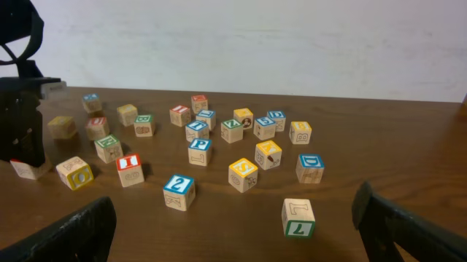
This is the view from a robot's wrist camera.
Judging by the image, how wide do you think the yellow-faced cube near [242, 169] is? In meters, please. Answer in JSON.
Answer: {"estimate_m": 0.041}
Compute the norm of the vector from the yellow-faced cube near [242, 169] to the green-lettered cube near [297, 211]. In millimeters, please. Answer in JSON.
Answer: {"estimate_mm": 88}
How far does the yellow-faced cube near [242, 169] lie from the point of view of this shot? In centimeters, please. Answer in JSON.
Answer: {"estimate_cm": 31.2}
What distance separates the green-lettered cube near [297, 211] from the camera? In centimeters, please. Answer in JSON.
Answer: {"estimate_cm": 25.5}
